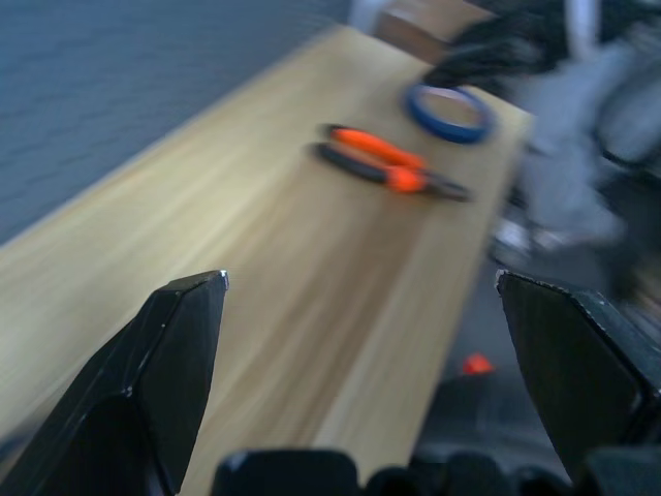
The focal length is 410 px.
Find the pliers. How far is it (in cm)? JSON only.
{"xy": [358, 152], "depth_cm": 40.1}
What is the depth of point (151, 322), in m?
0.070
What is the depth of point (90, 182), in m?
0.305
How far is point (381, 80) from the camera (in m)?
0.499
